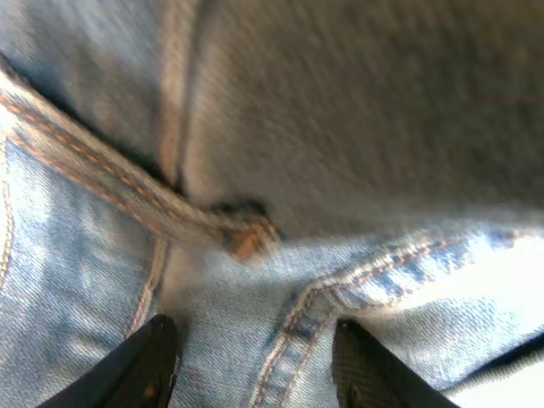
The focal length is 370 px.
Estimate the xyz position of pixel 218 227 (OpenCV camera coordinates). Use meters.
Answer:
(-0.014, 0.006, 0.094)

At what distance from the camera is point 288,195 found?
0.301ft

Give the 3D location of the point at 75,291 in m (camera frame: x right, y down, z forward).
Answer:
(-0.057, 0.025, 0.103)

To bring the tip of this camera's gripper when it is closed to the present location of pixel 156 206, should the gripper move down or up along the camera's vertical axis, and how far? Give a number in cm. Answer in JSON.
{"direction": "up", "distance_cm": 3.3}

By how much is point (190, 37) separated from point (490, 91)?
6.8 centimetres

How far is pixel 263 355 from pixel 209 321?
1.8 centimetres

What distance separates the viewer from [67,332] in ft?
0.350

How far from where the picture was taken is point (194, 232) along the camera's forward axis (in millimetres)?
95

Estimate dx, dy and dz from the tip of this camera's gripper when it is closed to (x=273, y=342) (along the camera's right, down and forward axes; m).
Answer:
(0.005, 0.005, 0.008)

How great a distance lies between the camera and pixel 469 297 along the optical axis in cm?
9.6

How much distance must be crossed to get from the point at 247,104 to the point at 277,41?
15mm

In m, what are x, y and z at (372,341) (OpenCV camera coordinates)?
(0.021, 0.029, 0.078)

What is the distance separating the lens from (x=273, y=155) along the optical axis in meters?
0.090

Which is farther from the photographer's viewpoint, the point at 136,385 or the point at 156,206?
the point at 156,206

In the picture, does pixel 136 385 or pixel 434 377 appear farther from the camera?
pixel 434 377

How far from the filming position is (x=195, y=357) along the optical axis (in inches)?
4.16

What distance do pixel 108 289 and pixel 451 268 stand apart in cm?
9.3

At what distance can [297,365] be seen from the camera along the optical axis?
105 mm

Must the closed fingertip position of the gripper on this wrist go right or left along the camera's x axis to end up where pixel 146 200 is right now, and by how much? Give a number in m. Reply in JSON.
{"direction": "left", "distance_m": 0.028}

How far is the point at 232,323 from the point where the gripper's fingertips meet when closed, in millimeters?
9

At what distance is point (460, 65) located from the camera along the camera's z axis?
81mm

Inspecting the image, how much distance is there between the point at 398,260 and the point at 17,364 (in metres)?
0.119

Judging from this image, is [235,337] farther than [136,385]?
Yes

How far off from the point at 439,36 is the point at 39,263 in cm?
11.7

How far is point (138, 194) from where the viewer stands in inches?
3.71
